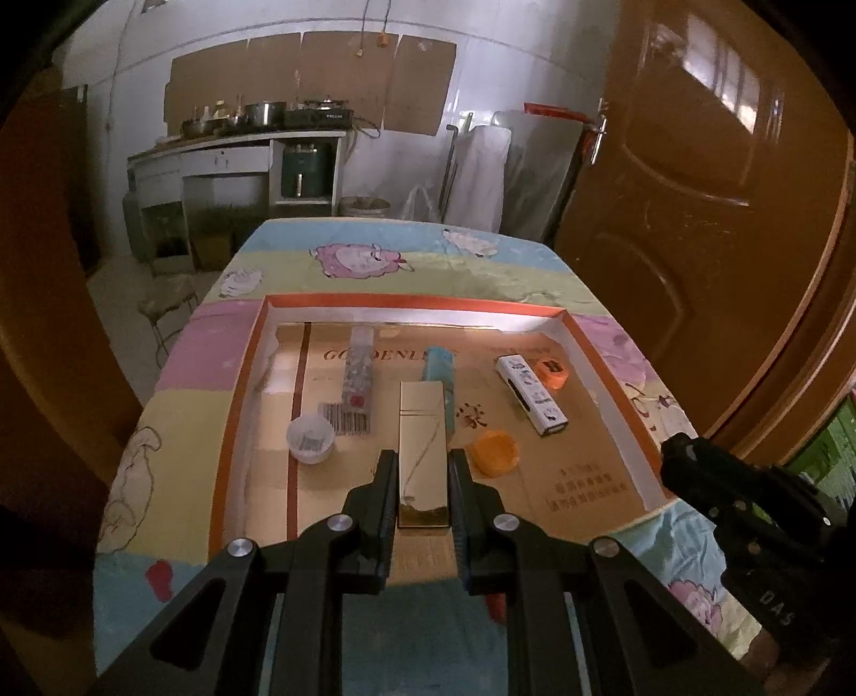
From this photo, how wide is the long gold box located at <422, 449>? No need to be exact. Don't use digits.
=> eighteen millimetres
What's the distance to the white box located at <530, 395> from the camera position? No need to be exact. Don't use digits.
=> two hundred fifty millimetres
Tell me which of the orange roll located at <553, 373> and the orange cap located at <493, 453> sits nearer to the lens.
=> the orange cap
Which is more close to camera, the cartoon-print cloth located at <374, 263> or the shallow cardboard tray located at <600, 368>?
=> the shallow cardboard tray
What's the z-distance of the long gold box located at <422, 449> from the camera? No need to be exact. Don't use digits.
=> one hundred nineteen millimetres
